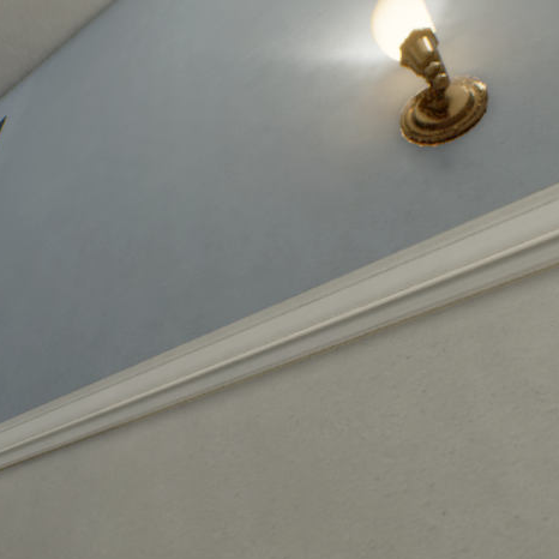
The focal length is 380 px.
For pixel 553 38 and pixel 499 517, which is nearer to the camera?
pixel 499 517

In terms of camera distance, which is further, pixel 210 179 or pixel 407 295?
pixel 210 179

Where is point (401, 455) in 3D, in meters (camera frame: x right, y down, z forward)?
(0.15, 0.22, 0.47)

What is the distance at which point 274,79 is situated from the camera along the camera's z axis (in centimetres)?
106

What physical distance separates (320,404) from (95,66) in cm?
207

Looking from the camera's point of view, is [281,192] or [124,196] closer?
[281,192]

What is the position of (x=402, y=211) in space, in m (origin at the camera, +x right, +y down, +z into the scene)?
(0.21, -0.11, 0.65)

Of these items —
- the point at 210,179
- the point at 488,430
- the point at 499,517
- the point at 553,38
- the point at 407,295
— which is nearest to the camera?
the point at 499,517

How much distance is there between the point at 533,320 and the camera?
47 cm

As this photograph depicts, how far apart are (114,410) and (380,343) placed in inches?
21.1

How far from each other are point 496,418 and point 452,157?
43 centimetres

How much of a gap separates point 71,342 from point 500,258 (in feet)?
3.08

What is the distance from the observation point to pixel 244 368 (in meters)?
0.64

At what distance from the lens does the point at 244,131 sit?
1014mm

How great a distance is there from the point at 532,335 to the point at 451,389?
12 cm

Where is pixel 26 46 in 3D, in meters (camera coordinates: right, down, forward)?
(-1.52, -1.40, 2.49)

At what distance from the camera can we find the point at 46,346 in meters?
1.00

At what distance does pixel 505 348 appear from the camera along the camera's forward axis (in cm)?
47

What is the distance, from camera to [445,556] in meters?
0.39

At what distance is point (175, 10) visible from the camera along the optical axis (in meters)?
1.74

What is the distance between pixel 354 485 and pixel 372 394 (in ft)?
0.39

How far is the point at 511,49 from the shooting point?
0.70 metres

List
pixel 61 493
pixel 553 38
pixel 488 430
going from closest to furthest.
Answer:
pixel 488 430 < pixel 553 38 < pixel 61 493
